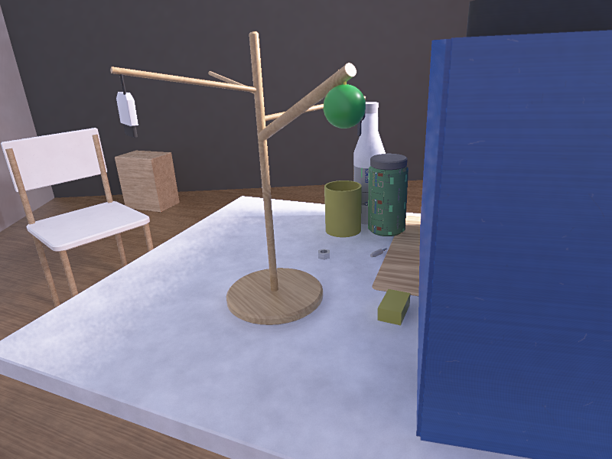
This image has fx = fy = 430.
Prompt: Tell me the distance from the viewpoint to the jar at (387, 194).
Response: roughly 30.3in

Prompt: Tell me the distance from the viewpoint to the block at (393, 307).
Response: roughly 21.9in

Prompt: How far does the ball at (344, 106) lie from the point of view of this shot?
Response: roughly 15.3in

Prompt: Pick the farther one: the spot at pixel (497, 314) or the mug at (343, 208).
Response: the mug at (343, 208)

